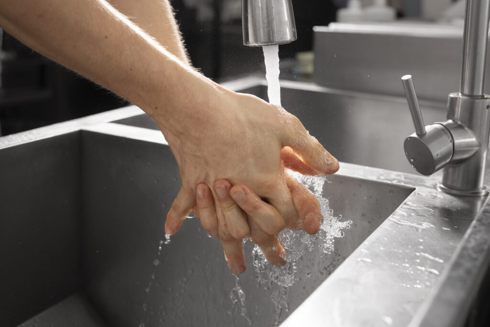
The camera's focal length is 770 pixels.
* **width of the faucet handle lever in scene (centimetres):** 1
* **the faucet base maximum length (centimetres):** 5
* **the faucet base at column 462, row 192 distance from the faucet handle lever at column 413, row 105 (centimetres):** 10
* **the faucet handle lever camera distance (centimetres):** 76
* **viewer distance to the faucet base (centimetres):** 78
